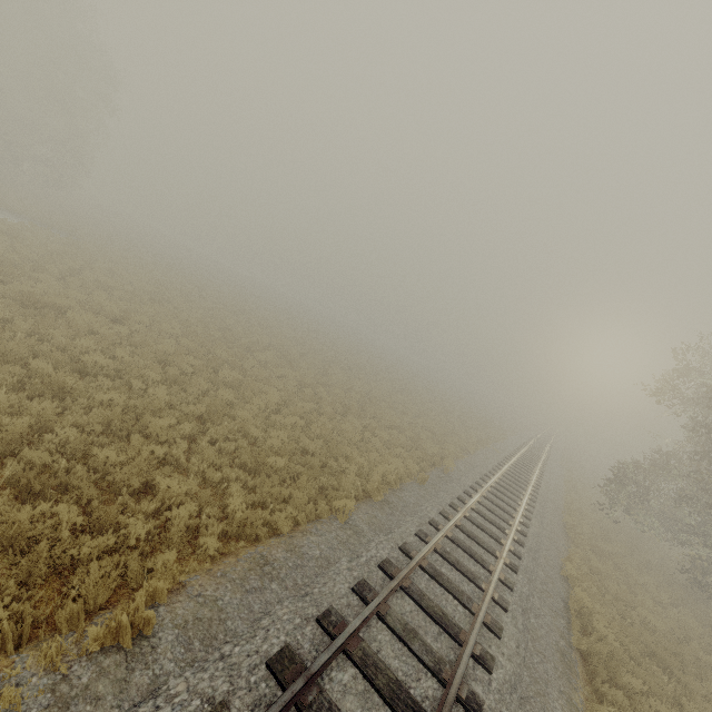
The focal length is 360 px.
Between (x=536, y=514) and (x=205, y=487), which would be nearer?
(x=205, y=487)

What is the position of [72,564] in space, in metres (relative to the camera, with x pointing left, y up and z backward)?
(4.12, -3.03, -5.18)

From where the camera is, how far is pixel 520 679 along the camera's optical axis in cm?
647

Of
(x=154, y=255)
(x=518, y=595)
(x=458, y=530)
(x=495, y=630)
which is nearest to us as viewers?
(x=495, y=630)

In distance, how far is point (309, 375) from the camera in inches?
814

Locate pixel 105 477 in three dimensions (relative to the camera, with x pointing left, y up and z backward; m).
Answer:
(4.90, -2.38, -6.95)

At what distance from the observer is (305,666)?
463cm

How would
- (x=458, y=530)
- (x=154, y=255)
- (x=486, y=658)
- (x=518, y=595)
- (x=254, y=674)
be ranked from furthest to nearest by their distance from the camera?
(x=154, y=255) → (x=458, y=530) → (x=518, y=595) → (x=486, y=658) → (x=254, y=674)

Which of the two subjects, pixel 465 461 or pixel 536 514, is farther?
pixel 465 461

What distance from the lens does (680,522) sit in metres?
17.3

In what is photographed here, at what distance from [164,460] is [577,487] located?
99.8ft

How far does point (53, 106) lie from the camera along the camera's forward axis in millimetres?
31391

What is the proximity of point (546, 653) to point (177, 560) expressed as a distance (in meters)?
7.76

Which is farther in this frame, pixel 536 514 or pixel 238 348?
pixel 238 348

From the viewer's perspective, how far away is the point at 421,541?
900 centimetres

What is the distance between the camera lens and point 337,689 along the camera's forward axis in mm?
4633

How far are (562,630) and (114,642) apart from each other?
981 cm

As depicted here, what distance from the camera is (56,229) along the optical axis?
2622 centimetres

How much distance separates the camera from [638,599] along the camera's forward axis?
13.0 meters

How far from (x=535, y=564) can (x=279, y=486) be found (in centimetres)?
849
